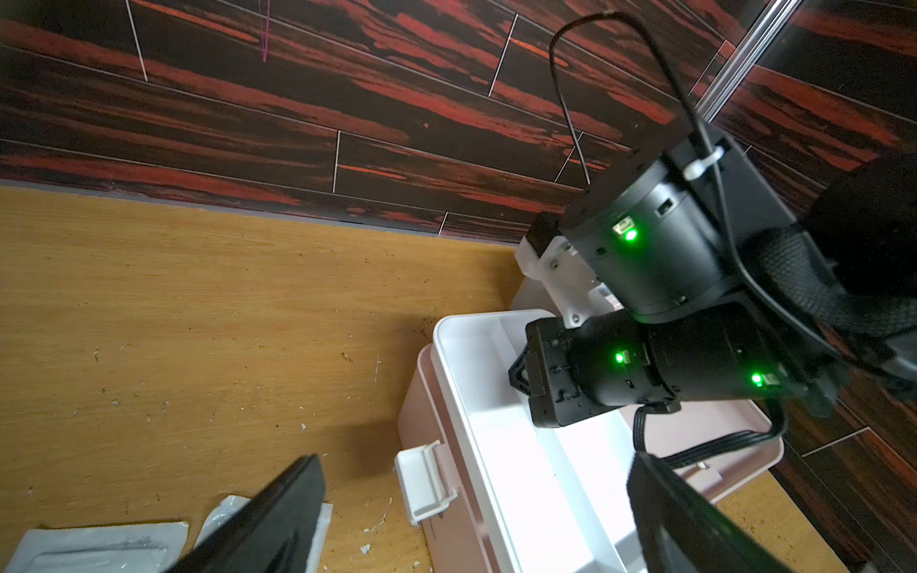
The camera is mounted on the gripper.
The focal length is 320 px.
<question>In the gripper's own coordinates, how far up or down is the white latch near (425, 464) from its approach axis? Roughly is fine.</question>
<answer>143 mm down</answer>
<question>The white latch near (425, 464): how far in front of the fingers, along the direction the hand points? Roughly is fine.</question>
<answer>108 mm</answer>
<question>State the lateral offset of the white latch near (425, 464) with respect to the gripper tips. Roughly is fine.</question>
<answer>35 mm to the left</answer>
